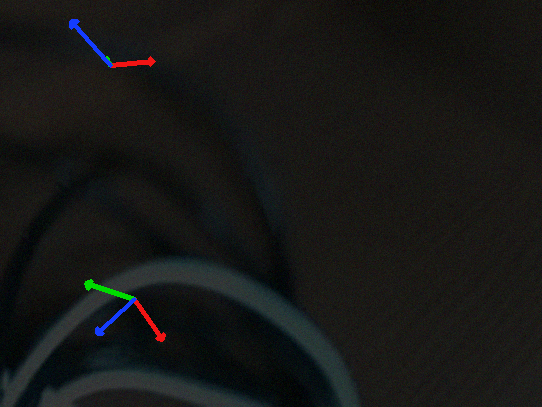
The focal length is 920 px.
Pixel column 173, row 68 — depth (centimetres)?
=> 27.5 cm.
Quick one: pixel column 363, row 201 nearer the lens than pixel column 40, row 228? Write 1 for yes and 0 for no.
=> 0
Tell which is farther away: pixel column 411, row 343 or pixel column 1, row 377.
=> Pixel column 411, row 343.
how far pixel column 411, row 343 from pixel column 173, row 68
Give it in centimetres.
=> 11.3 cm.
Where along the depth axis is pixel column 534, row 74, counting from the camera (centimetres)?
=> 38.2 cm.
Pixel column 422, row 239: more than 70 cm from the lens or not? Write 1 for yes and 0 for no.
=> 0
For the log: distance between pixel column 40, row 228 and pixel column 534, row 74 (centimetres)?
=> 23.0 cm.
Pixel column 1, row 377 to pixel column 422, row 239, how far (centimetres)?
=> 15.8 cm.
